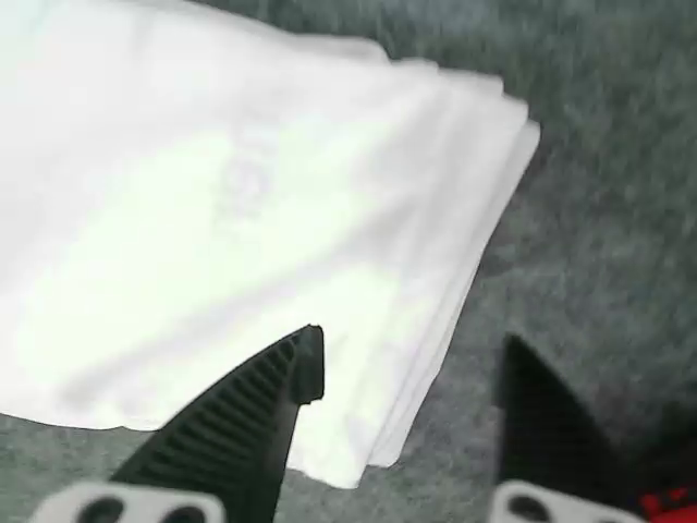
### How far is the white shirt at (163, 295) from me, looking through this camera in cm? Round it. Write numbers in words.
Eighteen centimetres

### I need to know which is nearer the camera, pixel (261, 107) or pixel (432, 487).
Pixel (261, 107)

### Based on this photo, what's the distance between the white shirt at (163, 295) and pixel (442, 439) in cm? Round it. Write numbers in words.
Twelve centimetres

